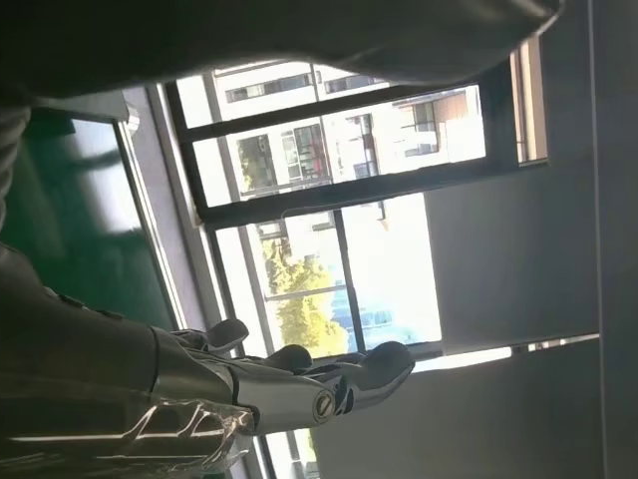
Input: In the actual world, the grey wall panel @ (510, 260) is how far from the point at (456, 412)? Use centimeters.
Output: Around 73.2 cm, point to point.
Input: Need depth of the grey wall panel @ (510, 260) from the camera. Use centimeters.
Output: Looks like 183.7 cm.
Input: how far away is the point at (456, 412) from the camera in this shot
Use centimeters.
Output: Estimated at 197.0 cm.
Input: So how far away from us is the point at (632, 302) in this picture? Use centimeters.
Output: It's roughly 177.8 cm from the lens.
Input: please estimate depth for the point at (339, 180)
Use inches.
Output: The depth is 73.7 in.
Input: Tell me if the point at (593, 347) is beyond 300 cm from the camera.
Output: nope
